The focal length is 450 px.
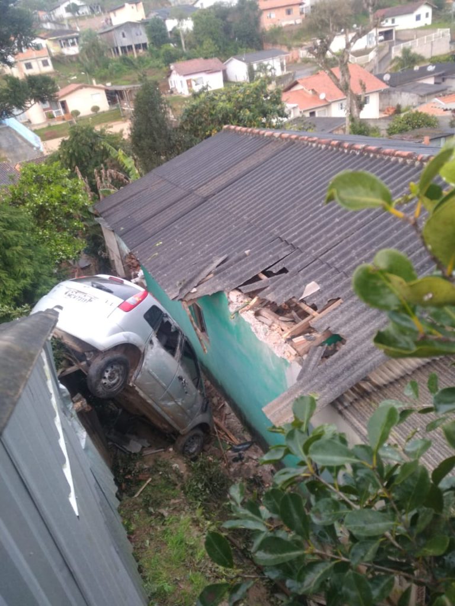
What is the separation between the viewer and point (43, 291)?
8.62m

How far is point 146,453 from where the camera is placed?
7.16 m

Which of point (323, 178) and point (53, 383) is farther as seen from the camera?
point (323, 178)

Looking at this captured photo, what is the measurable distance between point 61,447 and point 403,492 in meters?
2.07

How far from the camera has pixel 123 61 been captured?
5531 centimetres

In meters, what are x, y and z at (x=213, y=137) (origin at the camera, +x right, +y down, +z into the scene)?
(-0.40, -4.81, 13.01)

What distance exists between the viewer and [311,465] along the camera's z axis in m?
1.71

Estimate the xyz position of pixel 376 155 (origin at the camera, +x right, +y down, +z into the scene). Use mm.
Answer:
(2240, -2213, 6750)

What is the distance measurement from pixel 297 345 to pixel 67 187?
327 inches

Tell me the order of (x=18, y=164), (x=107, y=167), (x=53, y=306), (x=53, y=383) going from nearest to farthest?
(x=53, y=383)
(x=53, y=306)
(x=107, y=167)
(x=18, y=164)

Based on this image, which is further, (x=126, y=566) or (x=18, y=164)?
(x=18, y=164)

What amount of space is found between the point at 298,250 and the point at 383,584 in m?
4.66

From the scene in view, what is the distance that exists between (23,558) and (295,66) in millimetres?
62693

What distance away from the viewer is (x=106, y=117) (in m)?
42.8

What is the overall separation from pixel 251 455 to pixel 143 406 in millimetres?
1945

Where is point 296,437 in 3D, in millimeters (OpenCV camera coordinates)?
(268, 522, 1740)

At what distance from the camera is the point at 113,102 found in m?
47.1

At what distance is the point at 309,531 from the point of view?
166 centimetres

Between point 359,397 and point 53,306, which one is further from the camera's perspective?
point 53,306

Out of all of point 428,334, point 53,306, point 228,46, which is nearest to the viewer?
point 428,334

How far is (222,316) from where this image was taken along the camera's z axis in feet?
22.2

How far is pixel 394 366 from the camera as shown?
3.89 metres

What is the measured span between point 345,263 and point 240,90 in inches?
497
